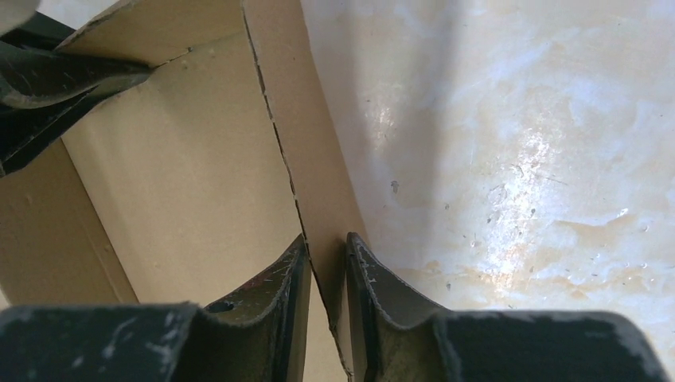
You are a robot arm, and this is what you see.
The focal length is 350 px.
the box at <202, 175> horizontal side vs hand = left
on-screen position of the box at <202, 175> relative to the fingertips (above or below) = above
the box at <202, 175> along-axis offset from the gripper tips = 5.5 centimetres
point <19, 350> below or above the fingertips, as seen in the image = below
